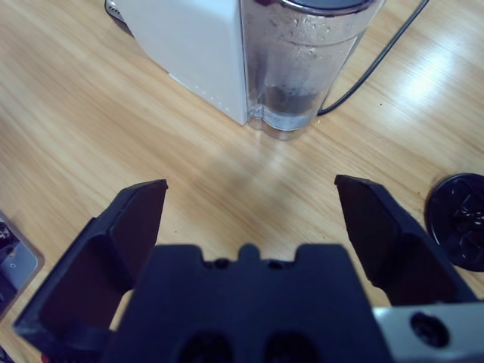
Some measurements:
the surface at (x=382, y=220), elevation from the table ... 6.9 inches.
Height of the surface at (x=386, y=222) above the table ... 7.0 inches.
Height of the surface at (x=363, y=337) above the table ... 8.5 inches.
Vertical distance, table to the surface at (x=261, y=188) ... 0.0 inches.
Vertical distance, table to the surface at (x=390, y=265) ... 6.8 inches.
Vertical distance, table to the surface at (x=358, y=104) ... 0.0 inches.
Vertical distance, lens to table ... 10.3 inches.
